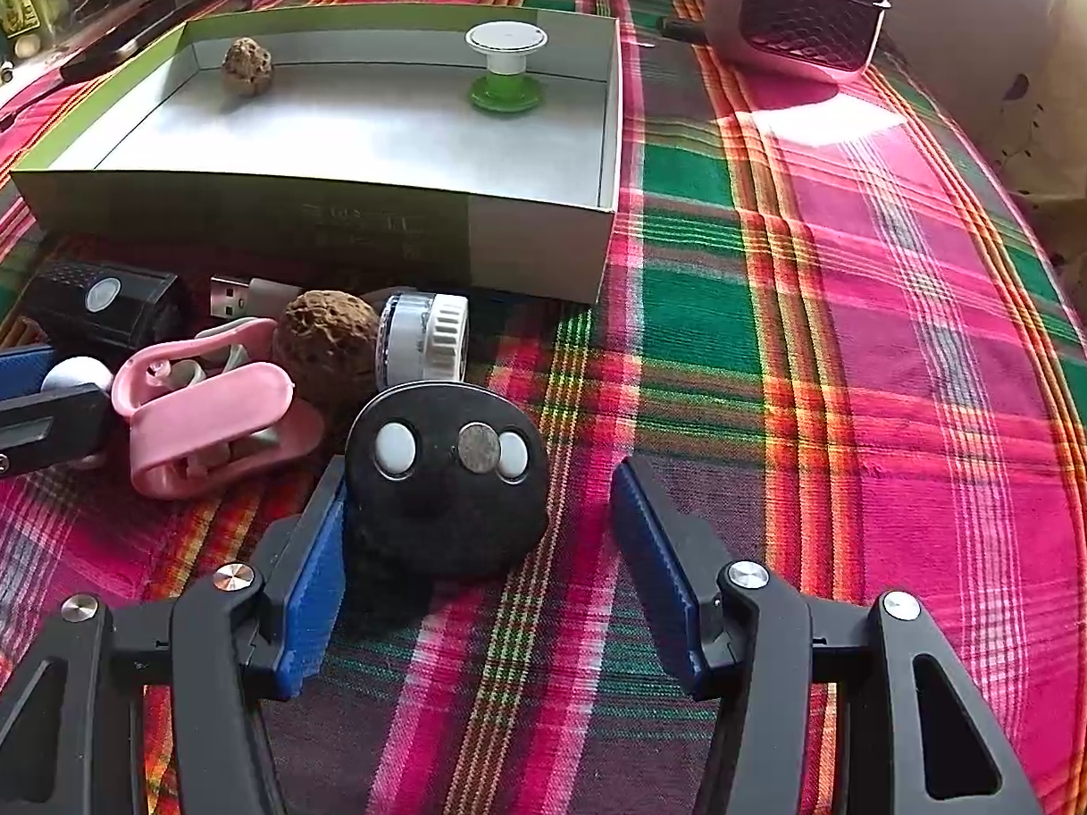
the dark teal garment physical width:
not in the image
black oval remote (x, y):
[448, 491]
